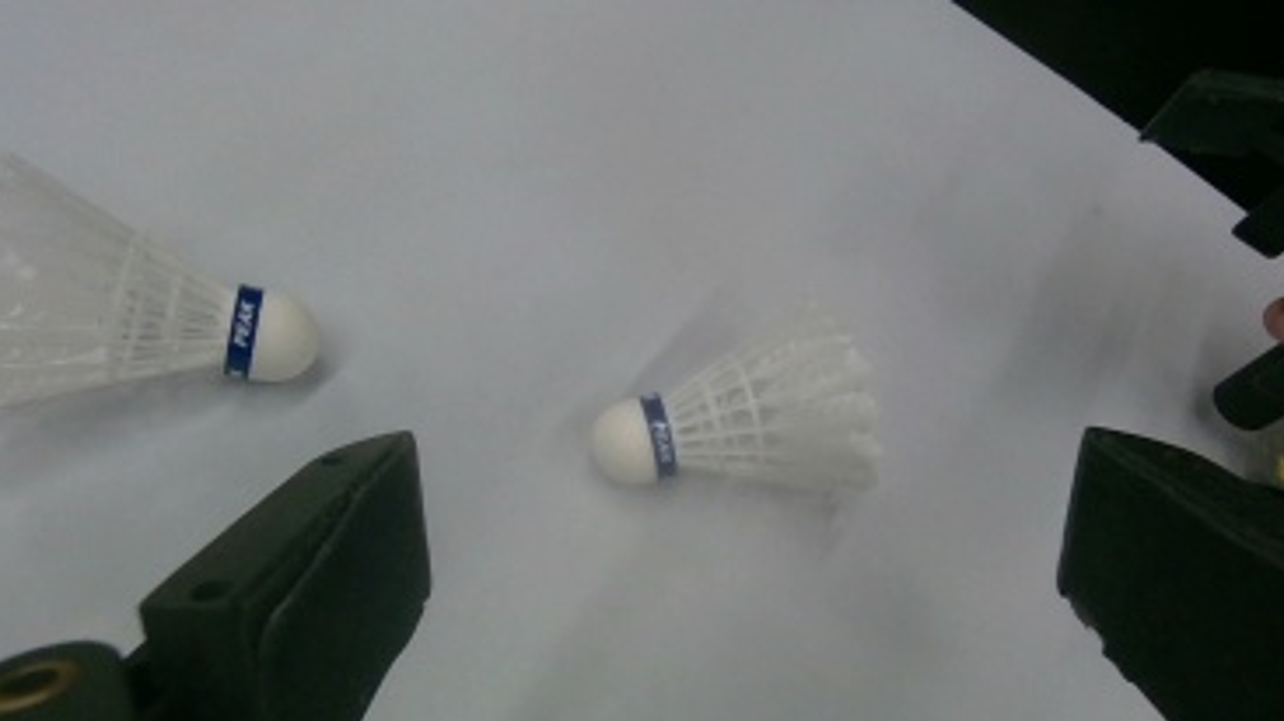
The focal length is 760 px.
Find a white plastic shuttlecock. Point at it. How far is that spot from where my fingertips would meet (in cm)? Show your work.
Where the fingertips would meet: pixel (733, 470), depth: about 11.4 cm
White plastic shuttlecock: pixel (767, 414), depth: about 21.5 cm
Forward = object depth - fingertip depth = 21.5 - 11.4 = 10.1 cm
Right of the fingertips: about 1.8 cm
Down from the fingertips: about -0.9 cm
Distance = sqrt(forward^2 + right^2 + down^2) = sqrt(10.1^2 + 1.8^2 + (-0.9)^2) = 10.3 cm
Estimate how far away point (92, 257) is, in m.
0.179
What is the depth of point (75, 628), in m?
0.181
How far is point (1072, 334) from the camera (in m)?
0.325
